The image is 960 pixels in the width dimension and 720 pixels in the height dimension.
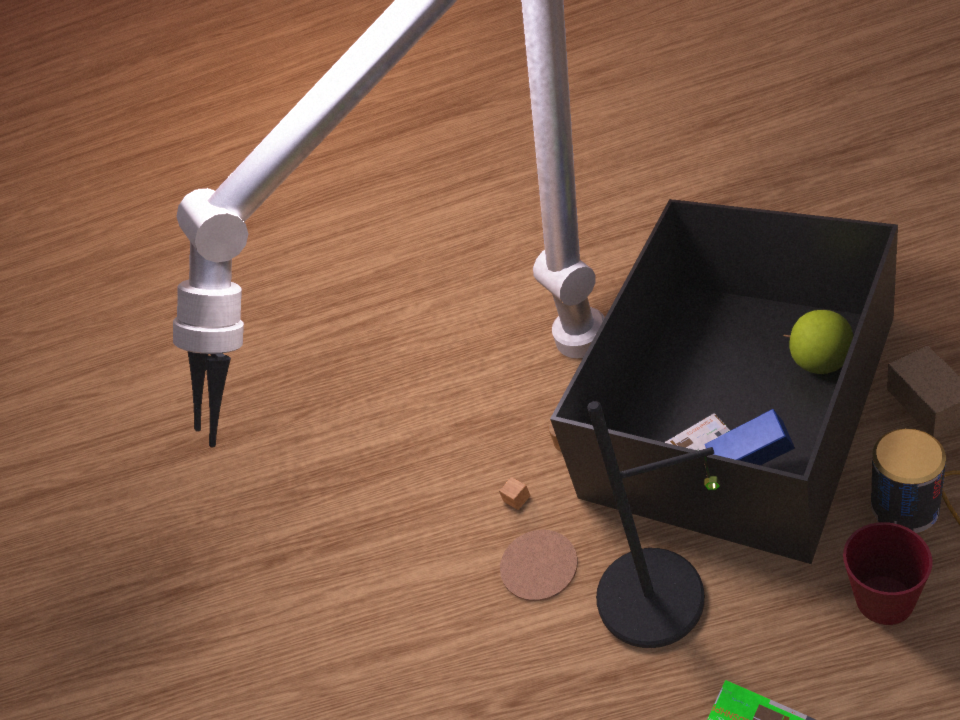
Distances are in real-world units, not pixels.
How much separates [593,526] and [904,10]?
1.193 metres

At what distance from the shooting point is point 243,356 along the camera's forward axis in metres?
1.656

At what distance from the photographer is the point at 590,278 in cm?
136.0

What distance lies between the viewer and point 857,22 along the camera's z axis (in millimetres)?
1816

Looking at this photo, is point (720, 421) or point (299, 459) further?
point (299, 459)

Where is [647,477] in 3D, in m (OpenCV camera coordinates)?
(0.198, 0.139, 1.165)

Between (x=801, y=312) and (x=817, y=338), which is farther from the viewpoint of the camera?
(x=801, y=312)

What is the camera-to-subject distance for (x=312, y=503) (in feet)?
4.602

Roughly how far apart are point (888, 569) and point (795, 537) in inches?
4.10

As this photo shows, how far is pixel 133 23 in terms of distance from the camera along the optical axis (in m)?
2.710

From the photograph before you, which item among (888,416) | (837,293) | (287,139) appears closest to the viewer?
(287,139)

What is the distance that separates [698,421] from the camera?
1.314 m

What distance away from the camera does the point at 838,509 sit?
1178 mm

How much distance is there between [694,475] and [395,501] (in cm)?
44.3

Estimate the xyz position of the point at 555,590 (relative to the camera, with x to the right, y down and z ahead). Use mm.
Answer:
(92, 281, 1203)

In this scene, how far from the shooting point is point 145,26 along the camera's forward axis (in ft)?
8.774

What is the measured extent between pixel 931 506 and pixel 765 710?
294 mm
